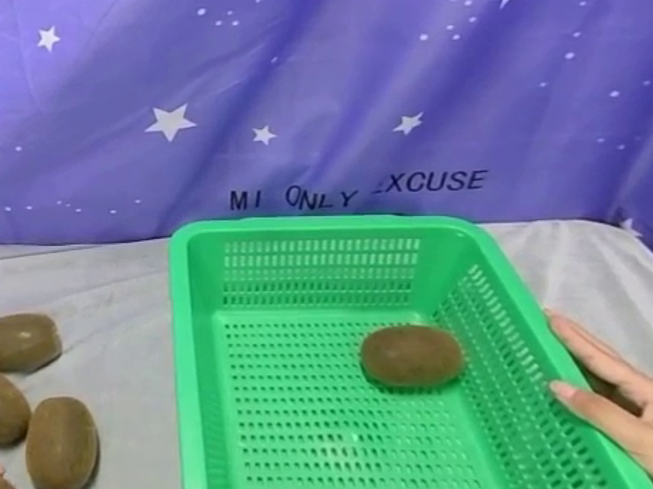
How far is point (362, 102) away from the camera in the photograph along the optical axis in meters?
0.633

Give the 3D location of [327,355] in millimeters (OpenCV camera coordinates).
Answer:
(-2, 107, 635)

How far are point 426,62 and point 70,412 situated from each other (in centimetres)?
43.9

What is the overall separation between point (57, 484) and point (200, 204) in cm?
33.8

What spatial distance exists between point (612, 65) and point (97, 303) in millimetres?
520

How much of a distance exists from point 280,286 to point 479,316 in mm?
160

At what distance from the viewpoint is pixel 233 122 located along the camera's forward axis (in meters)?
0.634

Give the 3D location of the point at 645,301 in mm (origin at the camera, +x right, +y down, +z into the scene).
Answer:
(269, 51, 747)

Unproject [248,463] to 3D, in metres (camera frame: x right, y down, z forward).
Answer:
(-0.061, 0.187, 0.546)

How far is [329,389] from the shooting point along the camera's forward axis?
0.608 metres

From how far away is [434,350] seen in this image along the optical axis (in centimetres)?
60.4

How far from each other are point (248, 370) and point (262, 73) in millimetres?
292

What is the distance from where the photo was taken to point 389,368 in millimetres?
599

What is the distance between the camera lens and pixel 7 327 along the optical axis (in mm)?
553

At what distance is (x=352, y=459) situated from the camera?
1.870 feet

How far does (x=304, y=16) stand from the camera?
0.568 meters

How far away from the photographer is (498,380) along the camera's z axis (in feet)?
1.940
